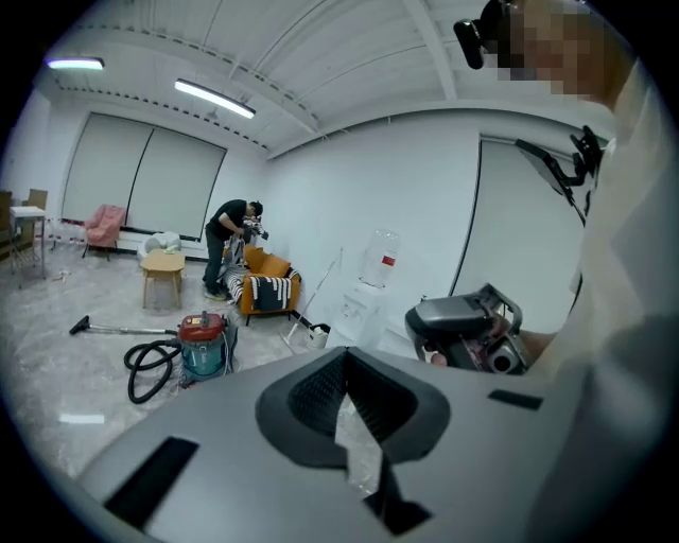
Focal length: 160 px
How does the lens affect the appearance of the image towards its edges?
The wide-angle lens bends straight lines into curves and leaves the corners of the image black.
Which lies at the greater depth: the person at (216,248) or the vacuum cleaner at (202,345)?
The person is farther.
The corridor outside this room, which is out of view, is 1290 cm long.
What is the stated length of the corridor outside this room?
The corridor is stated to be 1290 cm long.
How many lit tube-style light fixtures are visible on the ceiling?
Two lit fixtures are visible on the ceiling.
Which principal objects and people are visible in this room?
The view includes people, a vacuum cleaner with a hose, an orange armchair, a pink chair, tables, a large clear water bottle and a grey handheld device.
